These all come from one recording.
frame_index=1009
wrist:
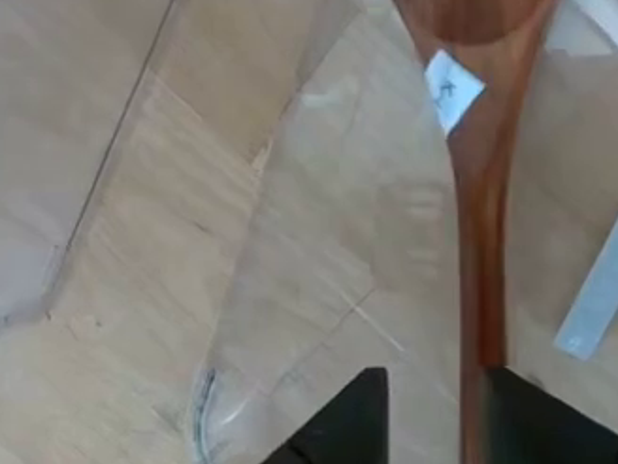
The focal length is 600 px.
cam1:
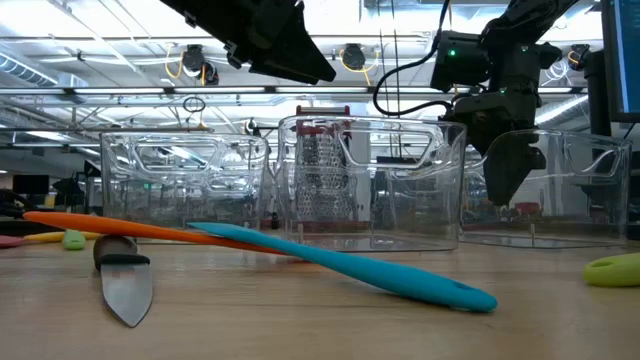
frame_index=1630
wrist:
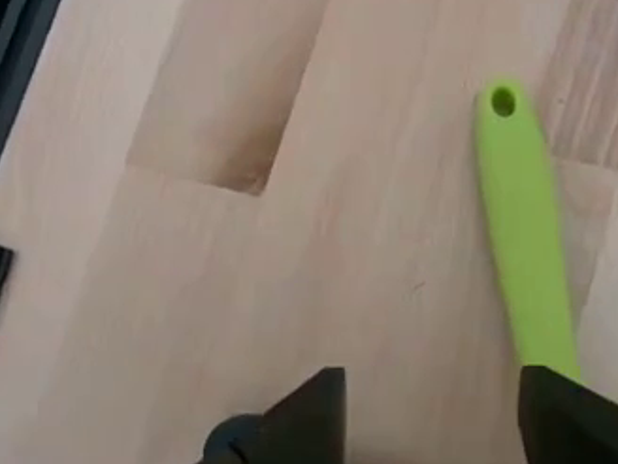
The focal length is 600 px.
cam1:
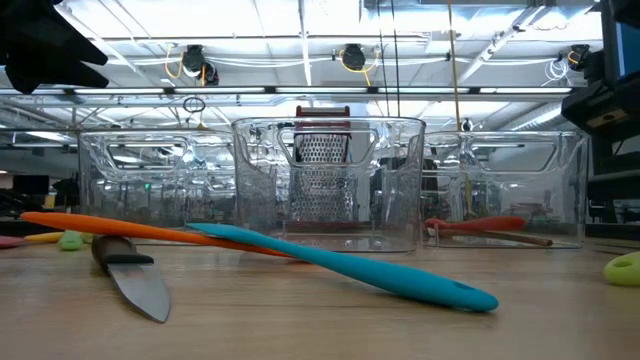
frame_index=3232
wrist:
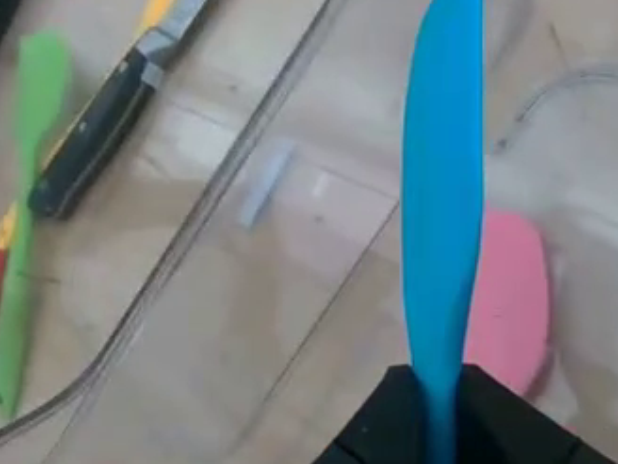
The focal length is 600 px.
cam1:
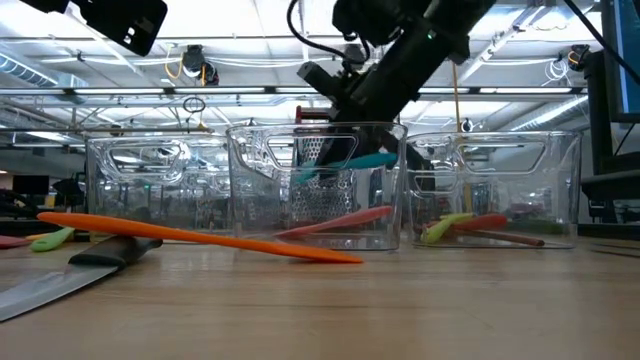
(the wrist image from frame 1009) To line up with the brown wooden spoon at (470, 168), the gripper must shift right.
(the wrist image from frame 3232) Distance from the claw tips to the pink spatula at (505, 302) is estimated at 3 inches.
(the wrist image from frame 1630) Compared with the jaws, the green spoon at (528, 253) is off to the right.
